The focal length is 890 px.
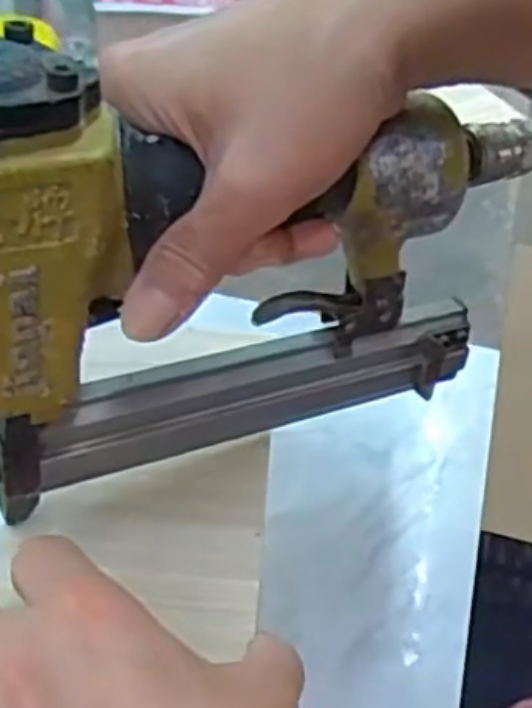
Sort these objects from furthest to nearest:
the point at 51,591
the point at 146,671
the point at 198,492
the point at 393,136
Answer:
the point at 198,492
the point at 393,136
the point at 51,591
the point at 146,671

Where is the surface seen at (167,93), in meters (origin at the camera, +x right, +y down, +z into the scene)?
(-0.029, -0.076, 0.265)

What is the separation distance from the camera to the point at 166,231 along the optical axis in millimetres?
275

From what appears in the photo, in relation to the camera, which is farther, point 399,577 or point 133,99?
point 399,577

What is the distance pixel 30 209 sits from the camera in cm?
23.6

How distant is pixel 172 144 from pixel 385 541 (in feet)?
0.741

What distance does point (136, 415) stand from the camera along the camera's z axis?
32.6 centimetres

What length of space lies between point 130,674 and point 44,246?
0.119m

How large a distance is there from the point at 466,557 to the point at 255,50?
256 mm

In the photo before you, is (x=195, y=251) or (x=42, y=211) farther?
(x=195, y=251)

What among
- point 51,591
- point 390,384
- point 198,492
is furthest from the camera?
point 390,384

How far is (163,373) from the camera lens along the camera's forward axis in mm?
330

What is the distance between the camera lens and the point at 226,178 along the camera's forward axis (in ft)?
0.845

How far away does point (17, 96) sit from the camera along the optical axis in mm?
226

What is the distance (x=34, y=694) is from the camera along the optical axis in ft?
0.758

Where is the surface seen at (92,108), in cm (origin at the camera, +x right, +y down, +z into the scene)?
(-4.8, -6.7, 24.8)

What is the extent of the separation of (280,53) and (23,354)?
113 mm

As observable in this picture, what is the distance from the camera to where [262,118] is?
0.255 meters

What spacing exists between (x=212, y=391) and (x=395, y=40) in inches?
5.65

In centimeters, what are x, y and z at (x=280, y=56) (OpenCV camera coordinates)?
(0.4, -8.2, 25.4)

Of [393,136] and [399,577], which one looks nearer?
[393,136]

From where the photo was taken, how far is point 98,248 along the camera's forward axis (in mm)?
252

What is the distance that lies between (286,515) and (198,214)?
0.202 metres
